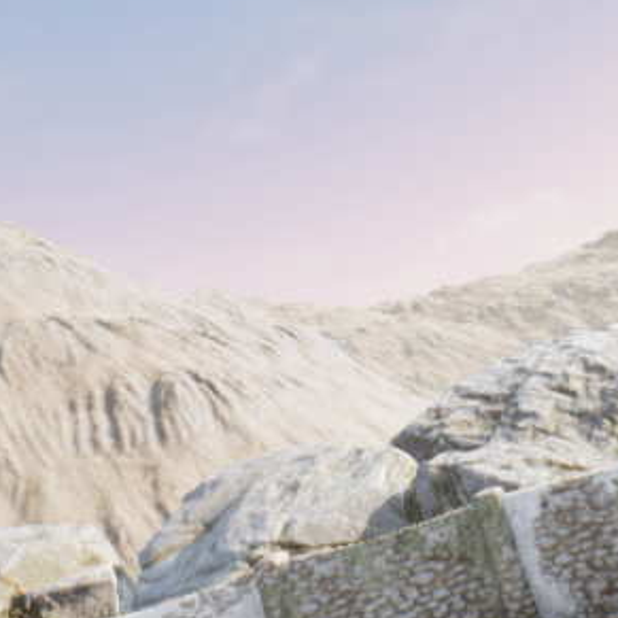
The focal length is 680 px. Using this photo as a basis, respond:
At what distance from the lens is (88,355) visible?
196 feet

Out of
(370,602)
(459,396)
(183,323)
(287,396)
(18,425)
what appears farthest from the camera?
(183,323)

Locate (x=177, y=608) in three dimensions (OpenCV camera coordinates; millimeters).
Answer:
(-3231, 7574, 20673)

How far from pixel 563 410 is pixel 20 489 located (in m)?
33.2

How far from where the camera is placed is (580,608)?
1654 centimetres

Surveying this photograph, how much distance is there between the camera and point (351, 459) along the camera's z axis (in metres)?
24.9

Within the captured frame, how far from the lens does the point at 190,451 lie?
48.0 meters

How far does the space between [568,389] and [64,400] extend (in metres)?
39.1

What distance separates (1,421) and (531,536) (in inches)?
1679

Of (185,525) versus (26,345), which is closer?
(185,525)

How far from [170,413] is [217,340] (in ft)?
64.4

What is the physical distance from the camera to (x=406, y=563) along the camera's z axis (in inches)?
725

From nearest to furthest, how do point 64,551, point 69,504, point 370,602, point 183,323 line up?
point 370,602, point 64,551, point 69,504, point 183,323

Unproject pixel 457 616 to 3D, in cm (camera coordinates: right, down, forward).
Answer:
(374, 714, 1782)

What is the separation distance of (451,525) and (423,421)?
10133mm

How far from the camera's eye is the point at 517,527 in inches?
678

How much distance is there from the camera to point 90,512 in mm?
43051

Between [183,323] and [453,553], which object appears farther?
[183,323]

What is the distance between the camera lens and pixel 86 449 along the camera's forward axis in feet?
159

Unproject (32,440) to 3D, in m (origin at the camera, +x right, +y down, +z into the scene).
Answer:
(-17.20, 7.68, 49.19)

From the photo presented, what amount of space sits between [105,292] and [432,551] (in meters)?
69.7

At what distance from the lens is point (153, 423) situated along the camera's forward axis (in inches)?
1997

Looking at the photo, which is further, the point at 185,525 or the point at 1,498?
the point at 1,498
